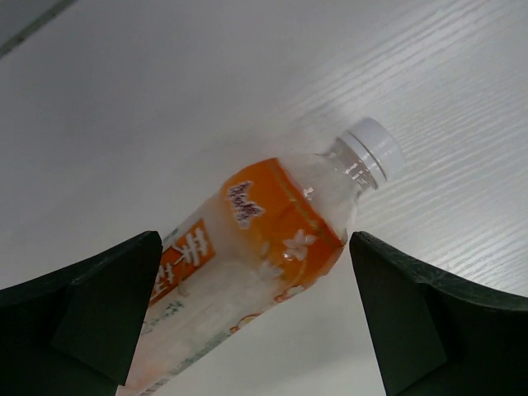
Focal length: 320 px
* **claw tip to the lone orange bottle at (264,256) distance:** 0.03 m.
